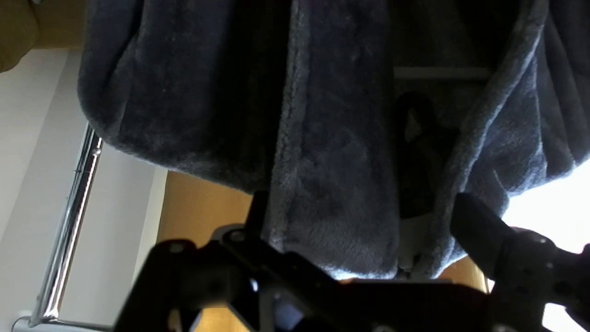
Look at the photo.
how far is the pale bar @ <442, 73> from the point at <316, 26> in real life
Around 123 mm.
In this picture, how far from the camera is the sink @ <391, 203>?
This image doesn't seem to have a sink in it.
Of the point at <560, 107> and the point at <162, 282>, is the latter farther from the camera? Yes or no?
no
